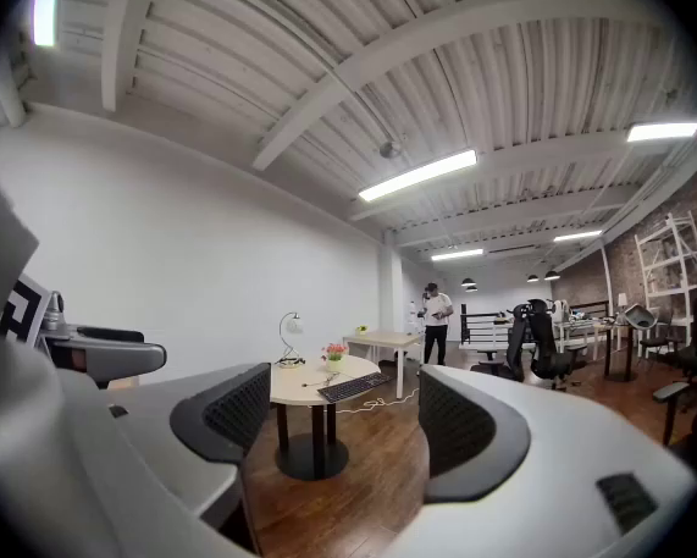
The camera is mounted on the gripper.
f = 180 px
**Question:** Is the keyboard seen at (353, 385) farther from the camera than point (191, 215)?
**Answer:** nope

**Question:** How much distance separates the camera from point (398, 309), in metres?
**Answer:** 3.927

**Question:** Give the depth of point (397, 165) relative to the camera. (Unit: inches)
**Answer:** 83.2

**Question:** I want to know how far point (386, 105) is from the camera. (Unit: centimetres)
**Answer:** 129.9

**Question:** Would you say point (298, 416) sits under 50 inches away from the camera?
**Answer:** nope

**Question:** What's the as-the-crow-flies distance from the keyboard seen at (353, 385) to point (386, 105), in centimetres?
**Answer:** 224.5

